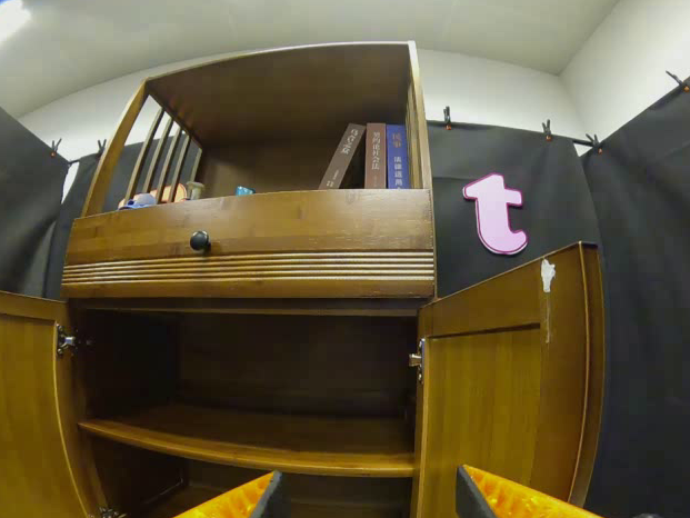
- Please compare the spot at pixel <518, 406> and the spot at pixel <502, 95> and say which is nearer to the camera.
- Comparing the spot at pixel <518, 406> with the spot at pixel <502, 95>, the nearer to the camera is the spot at pixel <518, 406>.
- Please compare the spot at pixel <112, 374> and the spot at pixel <167, 277> and say which is nearer to the camera.
- Comparing the spot at pixel <112, 374> with the spot at pixel <167, 277>, the nearer to the camera is the spot at pixel <167, 277>.
- Please compare the spot at pixel <480, 105> and the spot at pixel <197, 449> and say which is nearer to the camera.
- Comparing the spot at pixel <480, 105> with the spot at pixel <197, 449>, the nearer to the camera is the spot at pixel <197, 449>.
